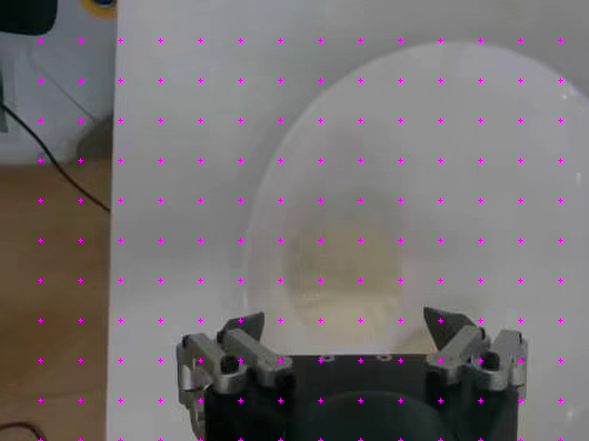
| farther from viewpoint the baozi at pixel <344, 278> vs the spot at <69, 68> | spot at <69, 68> |
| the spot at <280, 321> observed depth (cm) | 26.8 |
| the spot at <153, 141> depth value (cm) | 26.8 |
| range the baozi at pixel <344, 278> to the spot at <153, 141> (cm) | 15.7 |
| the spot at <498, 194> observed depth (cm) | 29.0 |
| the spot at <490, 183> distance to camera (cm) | 28.8 |
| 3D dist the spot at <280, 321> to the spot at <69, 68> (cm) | 69.5 |
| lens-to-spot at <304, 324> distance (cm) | 27.2 |
